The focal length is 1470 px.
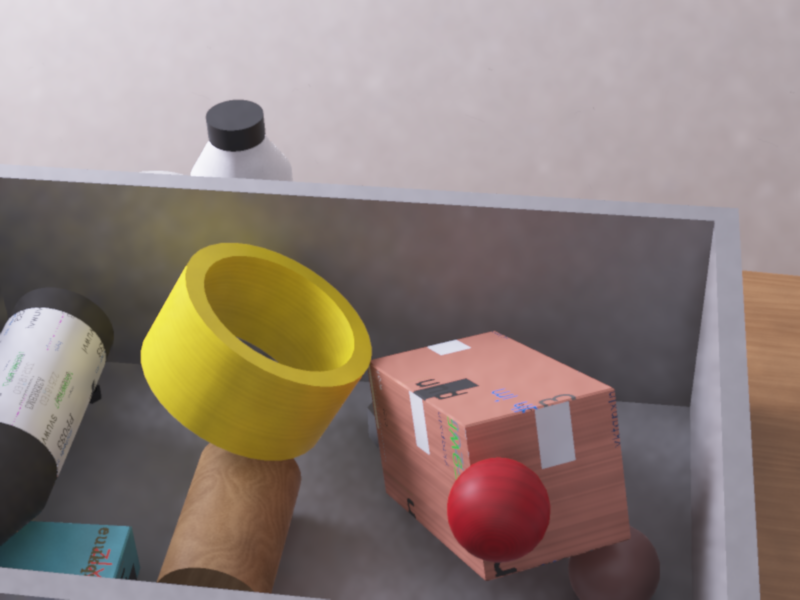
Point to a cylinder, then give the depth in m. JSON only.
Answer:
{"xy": [233, 523], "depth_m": 0.629}

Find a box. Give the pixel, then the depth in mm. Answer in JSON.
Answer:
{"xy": [501, 417], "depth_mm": 579}

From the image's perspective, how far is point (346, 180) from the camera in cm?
119.9

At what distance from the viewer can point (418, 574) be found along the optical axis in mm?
666

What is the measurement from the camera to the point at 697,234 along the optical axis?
0.678 m

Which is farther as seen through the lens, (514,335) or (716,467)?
(514,335)

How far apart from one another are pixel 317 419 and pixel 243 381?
44 mm

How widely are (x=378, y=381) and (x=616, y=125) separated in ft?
1.659

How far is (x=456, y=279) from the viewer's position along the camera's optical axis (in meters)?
0.715

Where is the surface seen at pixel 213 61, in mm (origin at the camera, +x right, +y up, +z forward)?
(-146, 187, 1152)

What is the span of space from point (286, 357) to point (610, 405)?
0.615ft

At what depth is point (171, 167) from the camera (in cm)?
122.6

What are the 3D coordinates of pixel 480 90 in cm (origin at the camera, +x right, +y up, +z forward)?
(6.1, 16.0, 112.0)

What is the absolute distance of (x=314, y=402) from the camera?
2.113ft

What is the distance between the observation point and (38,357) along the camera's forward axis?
0.667 meters

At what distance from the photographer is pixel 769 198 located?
1.129 meters

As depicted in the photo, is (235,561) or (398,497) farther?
(398,497)

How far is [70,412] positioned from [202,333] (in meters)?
0.081

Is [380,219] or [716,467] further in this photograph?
[380,219]
